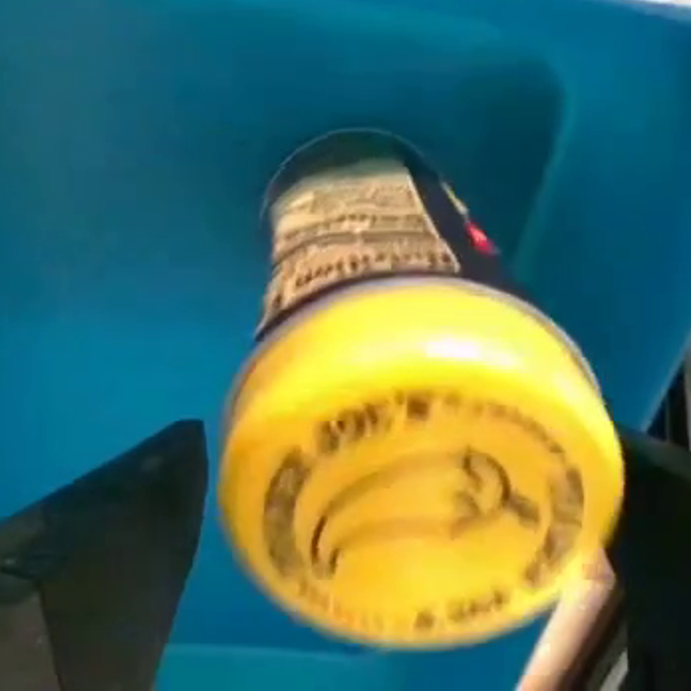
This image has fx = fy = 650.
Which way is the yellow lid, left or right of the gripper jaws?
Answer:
left
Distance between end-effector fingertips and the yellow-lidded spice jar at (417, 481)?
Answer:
3.7 cm
